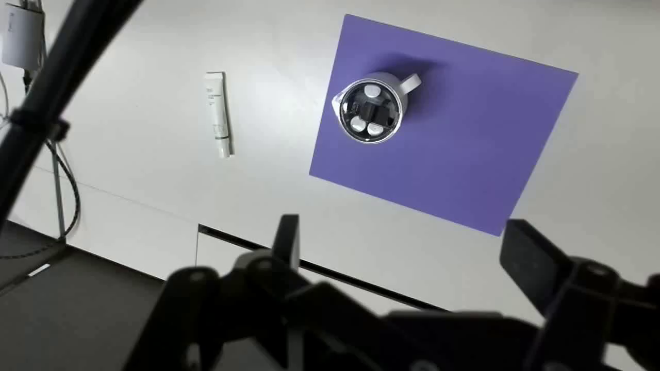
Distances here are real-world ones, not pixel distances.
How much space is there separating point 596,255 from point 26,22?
1.018 meters

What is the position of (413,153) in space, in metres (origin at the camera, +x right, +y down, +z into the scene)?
(0.127, -0.053, 0.594)

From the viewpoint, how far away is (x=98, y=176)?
2.557ft

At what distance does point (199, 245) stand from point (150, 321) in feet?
2.412

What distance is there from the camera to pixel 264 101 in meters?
0.626

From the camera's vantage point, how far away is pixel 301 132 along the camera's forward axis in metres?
0.630

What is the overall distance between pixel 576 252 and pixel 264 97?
0.552 metres

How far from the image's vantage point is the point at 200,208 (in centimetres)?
74.4

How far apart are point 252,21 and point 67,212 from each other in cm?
61.6

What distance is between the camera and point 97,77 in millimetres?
690

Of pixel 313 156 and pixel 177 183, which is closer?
pixel 313 156

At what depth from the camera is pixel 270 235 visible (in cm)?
72.5

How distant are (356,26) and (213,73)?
9.81 inches

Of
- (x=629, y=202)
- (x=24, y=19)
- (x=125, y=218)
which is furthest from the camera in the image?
(x=125, y=218)

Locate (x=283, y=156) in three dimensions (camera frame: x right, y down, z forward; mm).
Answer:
(-85, -53, 656)

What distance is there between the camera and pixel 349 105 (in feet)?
1.644

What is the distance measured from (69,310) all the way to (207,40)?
607 mm

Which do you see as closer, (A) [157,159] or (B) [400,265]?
(B) [400,265]

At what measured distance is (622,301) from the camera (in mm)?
111

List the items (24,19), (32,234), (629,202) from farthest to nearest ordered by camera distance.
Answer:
(32,234)
(24,19)
(629,202)

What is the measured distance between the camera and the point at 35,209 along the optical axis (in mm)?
863

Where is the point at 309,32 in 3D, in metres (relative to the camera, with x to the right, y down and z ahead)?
(-0.035, -0.232, 0.567)

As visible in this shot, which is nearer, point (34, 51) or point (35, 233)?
point (34, 51)
